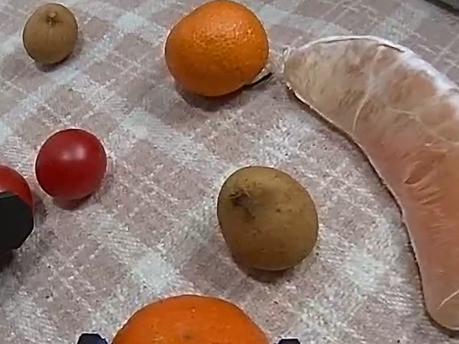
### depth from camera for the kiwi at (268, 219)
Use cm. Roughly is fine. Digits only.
12

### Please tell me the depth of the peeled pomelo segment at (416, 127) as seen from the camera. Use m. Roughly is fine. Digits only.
0.13

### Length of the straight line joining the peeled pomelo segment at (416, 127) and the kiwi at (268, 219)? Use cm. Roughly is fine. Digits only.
6

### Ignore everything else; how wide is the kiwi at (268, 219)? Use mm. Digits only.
27

